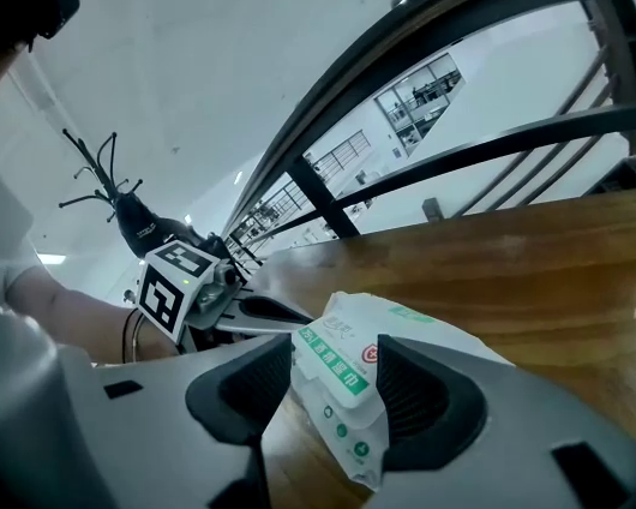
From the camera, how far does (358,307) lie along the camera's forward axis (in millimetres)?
173

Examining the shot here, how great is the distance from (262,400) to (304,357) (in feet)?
0.277

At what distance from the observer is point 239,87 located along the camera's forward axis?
2.749 m

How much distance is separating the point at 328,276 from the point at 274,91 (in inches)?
200.18

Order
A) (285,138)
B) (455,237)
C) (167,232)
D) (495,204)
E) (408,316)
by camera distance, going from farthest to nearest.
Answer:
(495,204) > (167,232) > (285,138) > (455,237) > (408,316)

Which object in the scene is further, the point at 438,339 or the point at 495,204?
the point at 495,204

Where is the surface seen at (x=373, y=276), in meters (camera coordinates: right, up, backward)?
(0.081, -0.033, -0.255)

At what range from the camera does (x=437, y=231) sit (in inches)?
8.90

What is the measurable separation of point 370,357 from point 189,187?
208.32 inches

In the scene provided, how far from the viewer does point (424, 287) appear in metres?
0.183

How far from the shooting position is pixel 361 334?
0.473 feet

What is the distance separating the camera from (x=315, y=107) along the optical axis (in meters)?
0.281

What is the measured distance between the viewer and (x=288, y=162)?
457mm

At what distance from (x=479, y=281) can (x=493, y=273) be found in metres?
0.017

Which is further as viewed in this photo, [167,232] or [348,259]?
[167,232]

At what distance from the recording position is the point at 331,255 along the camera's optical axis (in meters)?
0.399

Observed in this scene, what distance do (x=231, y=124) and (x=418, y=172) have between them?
186.97 inches

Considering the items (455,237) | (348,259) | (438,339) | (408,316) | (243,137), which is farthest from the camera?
(243,137)

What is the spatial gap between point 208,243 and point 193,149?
3.703 meters

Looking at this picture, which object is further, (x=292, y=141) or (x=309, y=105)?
(x=292, y=141)

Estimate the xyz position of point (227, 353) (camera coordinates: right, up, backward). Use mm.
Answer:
(-38, -42, -68)

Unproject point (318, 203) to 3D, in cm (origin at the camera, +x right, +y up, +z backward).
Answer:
(0.1, 15.1, -52.5)

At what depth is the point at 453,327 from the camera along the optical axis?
0.109 m
